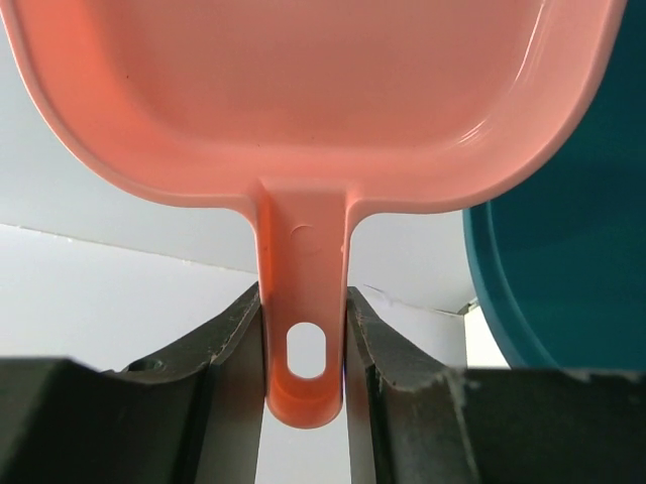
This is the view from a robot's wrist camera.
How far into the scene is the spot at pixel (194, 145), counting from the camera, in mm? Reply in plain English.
In this image, the depth of the spot at pixel (194, 145) is roughly 124 mm.

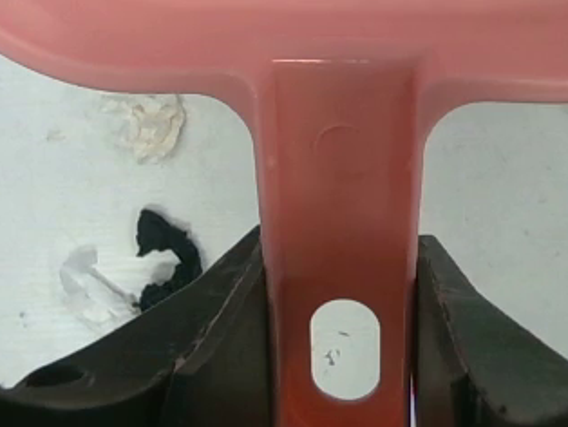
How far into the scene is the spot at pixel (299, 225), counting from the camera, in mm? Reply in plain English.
In this image, the depth of the spot at pixel (299, 225) is roughly 117 mm.

